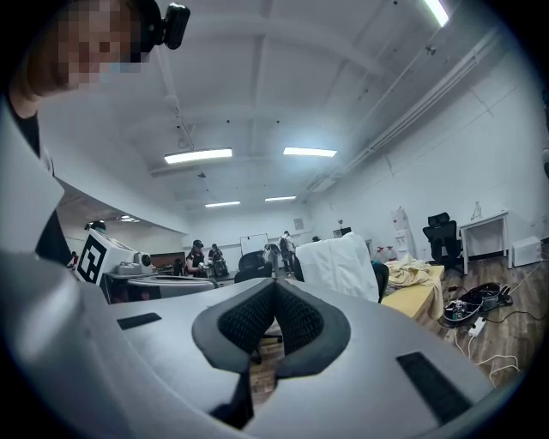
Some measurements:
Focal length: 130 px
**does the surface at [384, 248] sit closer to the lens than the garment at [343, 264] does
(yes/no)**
no

